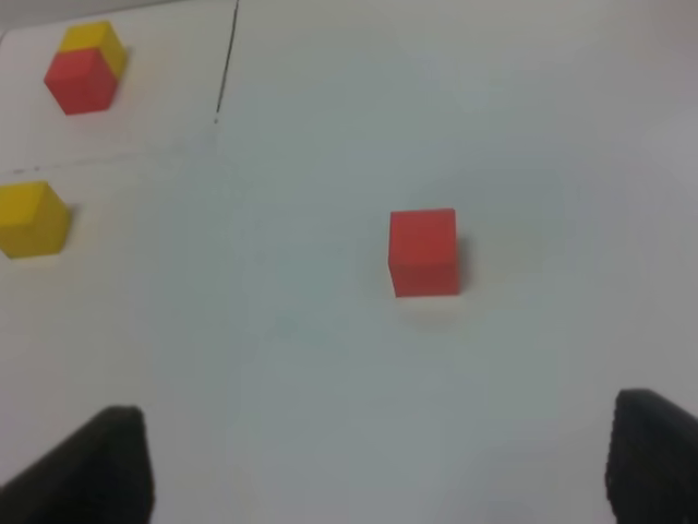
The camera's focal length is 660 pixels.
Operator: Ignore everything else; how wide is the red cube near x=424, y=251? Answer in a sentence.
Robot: It measures about 41 mm.
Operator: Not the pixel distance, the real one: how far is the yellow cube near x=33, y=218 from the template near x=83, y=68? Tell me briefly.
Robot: roughly 167 mm
